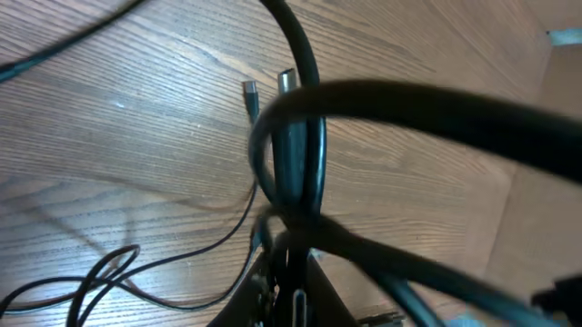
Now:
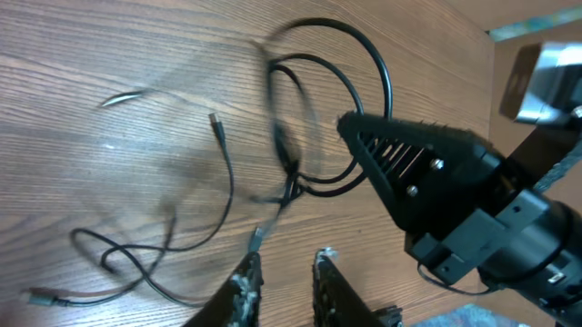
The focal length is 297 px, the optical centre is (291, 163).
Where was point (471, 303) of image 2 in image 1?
[466, 315]
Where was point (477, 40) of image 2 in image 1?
[537, 41]
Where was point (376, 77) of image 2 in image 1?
[428, 67]
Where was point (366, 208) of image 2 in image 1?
[390, 210]
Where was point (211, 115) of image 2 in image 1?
[246, 84]
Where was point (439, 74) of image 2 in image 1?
[491, 73]
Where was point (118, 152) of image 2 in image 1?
[129, 112]
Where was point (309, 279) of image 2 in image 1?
hidden
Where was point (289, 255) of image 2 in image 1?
hidden
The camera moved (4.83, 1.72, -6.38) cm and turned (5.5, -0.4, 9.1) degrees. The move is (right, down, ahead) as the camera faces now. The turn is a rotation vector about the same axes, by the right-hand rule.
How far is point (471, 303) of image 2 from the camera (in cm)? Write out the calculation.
Match in image 1: (466, 315)
Lens distortion: small
With the camera's turn undone = (466, 315) rotated by (-5.5, 0.4, -9.1) degrees = (503, 321)
Parallax in x = 503 - 471 = 32 px
Pixels from centre = 503 - 291 = 212 px
Depth = (focal length * move right - pixels from centre * move ahead) / parallax = (297 * 4.83 - 212 * (-6.38)) / 32 = (1434.51 - (-1352.56)) / 32 = 2787.07 / 32 = 87.1 cm
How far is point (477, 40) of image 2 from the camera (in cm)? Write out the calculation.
Match in image 1: (537, 41)
Lens distortion: small
With the camera's turn undone = (537, 41) rotated by (-5.5, 0.4, -9.1) degrees = (511, 37)
Parallax in x = 511 - 477 = 34 px
Pixels from centre = 511 - 291 = 220 px
Depth = (focal length * move right - pixels from centre * move ahead) / parallax = (297 * 4.83 - 220 * (-6.38)) / 34 = (1434.51 - (-1403.6)) / 34 = 2838.11 / 34 = 83.5 cm
